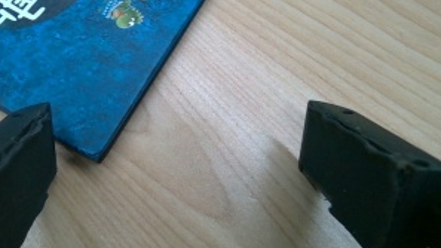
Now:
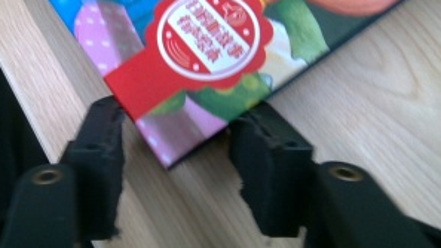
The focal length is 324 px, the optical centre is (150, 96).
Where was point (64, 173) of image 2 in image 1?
on the gripper
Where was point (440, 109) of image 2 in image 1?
[168, 139]
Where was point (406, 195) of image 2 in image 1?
[130, 237]
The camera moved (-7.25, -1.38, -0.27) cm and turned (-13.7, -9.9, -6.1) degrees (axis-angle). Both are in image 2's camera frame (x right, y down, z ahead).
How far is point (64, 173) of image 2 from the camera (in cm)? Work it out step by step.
In image 1: it moves with the camera, so can't triangulate
Depth by eye ≈ 6.7 cm
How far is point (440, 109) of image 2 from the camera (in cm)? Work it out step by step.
In image 1: (168, 139)
Lens distortion: small
Without the rotation = (168, 139) rotated by (13.7, 9.9, 6.1) degrees = (225, 66)
Disparity in x = 225 − 440 = -215 px
Pixels from centre = 225 − 150 = 75 px
Depth = (focal length × move right − pixels from centre × move ahead) / disparity = (324 × (-7.25) − 75 × (-0.27)) / (-215) = (-2349 − (-20.25)) / (-215) = -2328.75 / (-215) = 10.8 cm
